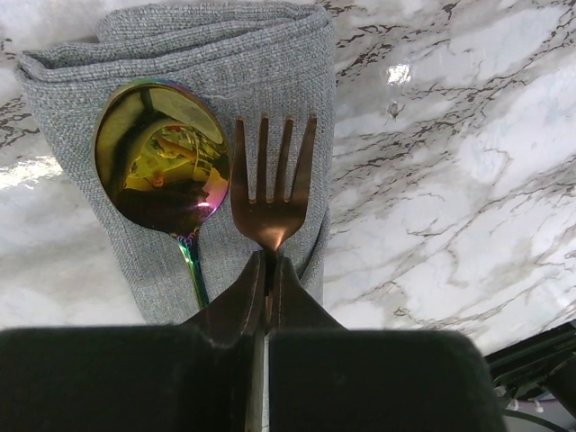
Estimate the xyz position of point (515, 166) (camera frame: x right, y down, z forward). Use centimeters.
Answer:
(12.9, -3.1, 20.1)

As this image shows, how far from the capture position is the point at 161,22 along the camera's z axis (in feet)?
0.36

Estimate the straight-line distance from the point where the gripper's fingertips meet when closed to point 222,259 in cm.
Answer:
2.6

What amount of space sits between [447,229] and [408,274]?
0.04 m

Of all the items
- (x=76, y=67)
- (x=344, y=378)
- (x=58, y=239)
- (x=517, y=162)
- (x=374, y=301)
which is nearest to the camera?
(x=344, y=378)

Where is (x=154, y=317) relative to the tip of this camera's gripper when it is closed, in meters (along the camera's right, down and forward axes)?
(-0.055, 0.025, 0.010)

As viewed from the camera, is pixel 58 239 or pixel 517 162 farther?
pixel 517 162

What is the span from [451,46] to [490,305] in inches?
8.71

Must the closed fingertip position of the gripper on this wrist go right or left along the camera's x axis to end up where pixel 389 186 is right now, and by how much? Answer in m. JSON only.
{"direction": "right", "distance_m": 0.057}

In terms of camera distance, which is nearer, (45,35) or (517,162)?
(45,35)

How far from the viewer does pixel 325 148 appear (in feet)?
0.45

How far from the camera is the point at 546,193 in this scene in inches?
8.85

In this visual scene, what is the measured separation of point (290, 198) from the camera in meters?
0.12

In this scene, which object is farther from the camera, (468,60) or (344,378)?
(468,60)

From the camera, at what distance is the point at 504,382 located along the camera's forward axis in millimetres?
375

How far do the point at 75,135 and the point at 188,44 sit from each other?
0.144 feet

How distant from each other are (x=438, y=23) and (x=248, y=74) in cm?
8.5

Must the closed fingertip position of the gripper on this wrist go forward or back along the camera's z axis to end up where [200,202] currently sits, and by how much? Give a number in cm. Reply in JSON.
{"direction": "back", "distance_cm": 2.5}

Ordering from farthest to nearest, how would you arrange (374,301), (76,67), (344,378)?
1. (374,301)
2. (76,67)
3. (344,378)

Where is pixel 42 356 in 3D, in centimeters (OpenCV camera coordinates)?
(-2.3, 1.2, 3.2)

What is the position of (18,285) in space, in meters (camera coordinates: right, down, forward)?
(-0.116, 0.028, 0.149)

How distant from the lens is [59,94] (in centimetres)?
9.9

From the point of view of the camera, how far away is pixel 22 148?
120 mm

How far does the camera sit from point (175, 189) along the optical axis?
119 millimetres

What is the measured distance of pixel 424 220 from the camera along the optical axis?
0.668 ft

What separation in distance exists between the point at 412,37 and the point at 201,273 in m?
0.13

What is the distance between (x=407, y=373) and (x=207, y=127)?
97 millimetres
